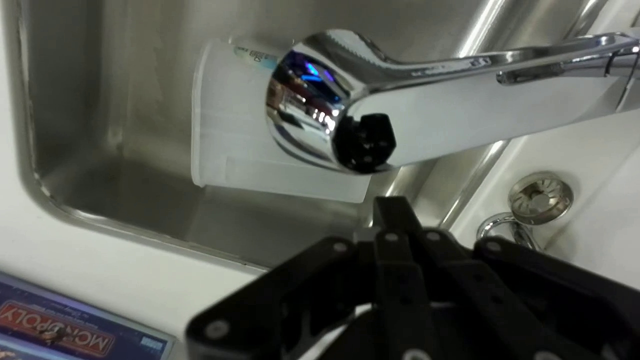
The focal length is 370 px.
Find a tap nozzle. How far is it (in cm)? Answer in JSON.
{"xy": [450, 95], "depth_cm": 13.5}
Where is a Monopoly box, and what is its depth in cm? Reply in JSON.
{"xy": [65, 325], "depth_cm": 42.5}
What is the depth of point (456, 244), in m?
0.12
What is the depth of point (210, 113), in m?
0.37
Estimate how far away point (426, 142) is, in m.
0.14
